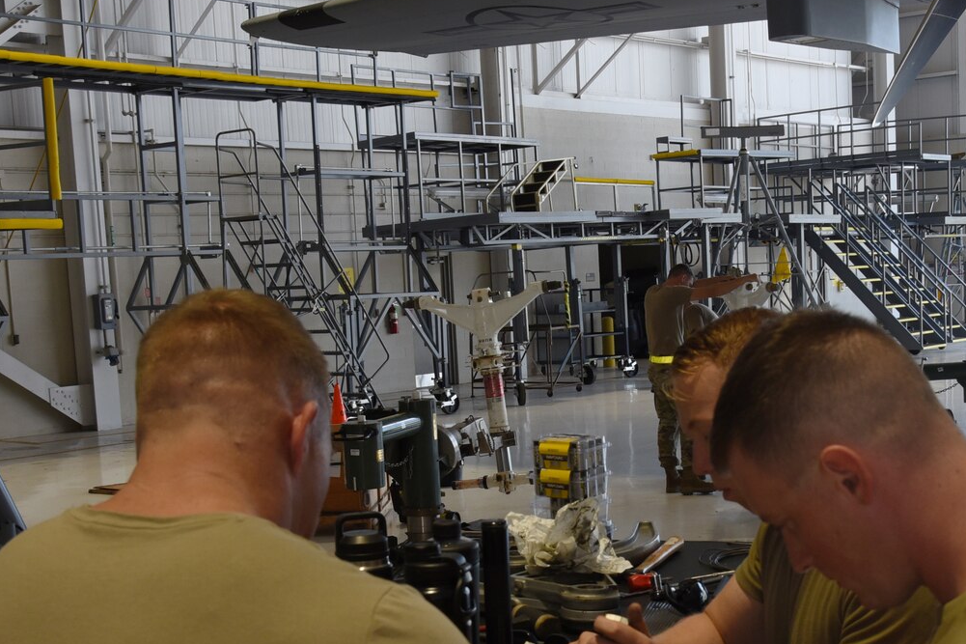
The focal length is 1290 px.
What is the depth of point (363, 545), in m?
2.29
